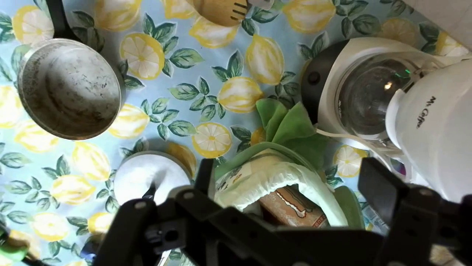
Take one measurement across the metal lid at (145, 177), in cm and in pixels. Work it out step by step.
True size: about 14.8 cm
Opposite edges: (114, 178), (190, 177)
Apparent size = sqrt((190 - 114)^2 + (178 - 177)^2) = 76 px
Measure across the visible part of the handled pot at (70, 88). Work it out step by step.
True size: about 14.5 cm
Opposite edges: (23, 106), (94, 50)
Apparent size = sqrt((94 - 23)^2 + (106 - 50)^2) = 90 px
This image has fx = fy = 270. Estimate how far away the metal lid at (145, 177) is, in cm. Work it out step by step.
Distance from the camera = focal length * true size / apparent size = 270 * 14.8 / 76 = 52.6 cm
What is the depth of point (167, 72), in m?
0.490
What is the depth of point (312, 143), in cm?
51.7
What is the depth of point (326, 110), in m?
0.473
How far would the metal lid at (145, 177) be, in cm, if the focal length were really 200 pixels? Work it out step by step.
Distance from the camera = focal length * true size / apparent size = 200 * 14.8 / 76 = 38.9 cm
